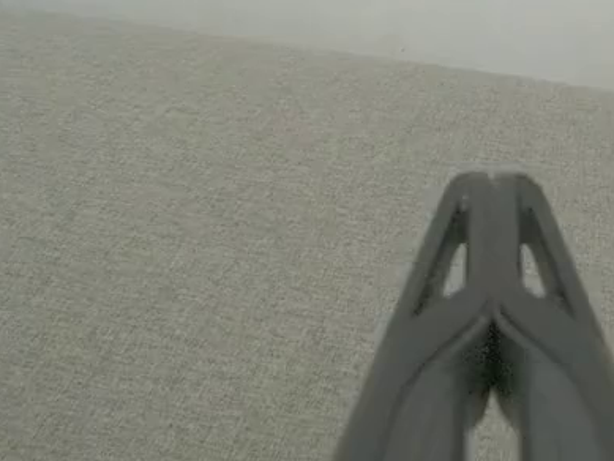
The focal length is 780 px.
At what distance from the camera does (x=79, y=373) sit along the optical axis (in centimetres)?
28.2

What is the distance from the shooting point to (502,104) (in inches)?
15.91

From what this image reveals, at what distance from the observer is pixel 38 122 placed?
0.396m

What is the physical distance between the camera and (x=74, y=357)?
0.287 metres

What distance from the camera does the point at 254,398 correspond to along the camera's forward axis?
270 millimetres

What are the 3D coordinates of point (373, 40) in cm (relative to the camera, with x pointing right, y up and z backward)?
(4.8, 14.5, -59.6)

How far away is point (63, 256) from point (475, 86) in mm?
221

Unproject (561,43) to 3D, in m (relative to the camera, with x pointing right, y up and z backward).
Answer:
(0.182, 0.134, -0.539)

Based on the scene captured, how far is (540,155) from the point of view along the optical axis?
1.187ft

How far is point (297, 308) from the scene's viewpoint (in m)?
0.295

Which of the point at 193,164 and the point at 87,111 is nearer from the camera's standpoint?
the point at 193,164

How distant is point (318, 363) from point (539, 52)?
1.190 ft

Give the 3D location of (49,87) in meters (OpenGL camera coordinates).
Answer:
(-0.127, 0.073, -0.426)

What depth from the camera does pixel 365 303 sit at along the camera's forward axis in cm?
29.5

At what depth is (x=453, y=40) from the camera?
0.570 metres

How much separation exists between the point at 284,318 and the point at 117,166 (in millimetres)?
119

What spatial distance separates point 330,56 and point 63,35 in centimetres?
15.5

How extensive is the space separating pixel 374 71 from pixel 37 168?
0.176 meters

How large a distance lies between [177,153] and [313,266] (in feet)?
0.321
